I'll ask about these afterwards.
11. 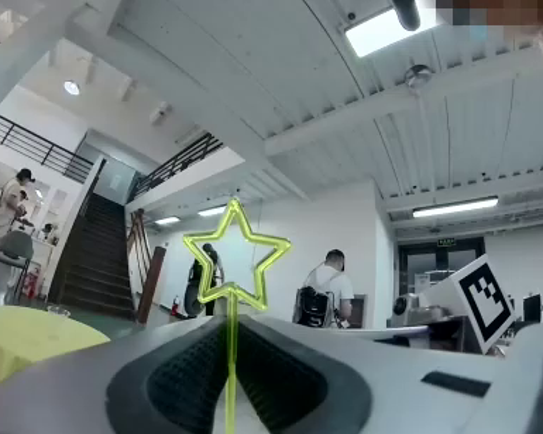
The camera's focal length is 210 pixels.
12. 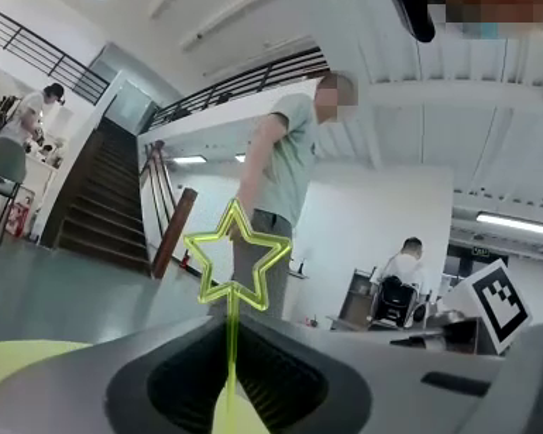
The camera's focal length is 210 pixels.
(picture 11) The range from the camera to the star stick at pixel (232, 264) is 3.64 m.
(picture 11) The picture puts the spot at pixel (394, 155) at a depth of 2.40 m.
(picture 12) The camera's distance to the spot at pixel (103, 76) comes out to 4.19 m.
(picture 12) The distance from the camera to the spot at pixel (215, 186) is 4.08 m.
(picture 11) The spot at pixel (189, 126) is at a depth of 6.54 m.
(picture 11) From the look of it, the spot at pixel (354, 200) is 2.86 m from the camera.
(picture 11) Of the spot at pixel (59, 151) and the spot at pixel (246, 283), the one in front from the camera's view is the spot at pixel (246, 283).
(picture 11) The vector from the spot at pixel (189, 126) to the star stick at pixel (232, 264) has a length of 5.32 m.
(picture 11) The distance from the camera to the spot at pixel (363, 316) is 2.17 m.
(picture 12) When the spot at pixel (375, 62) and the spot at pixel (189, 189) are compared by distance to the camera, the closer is the spot at pixel (375, 62).
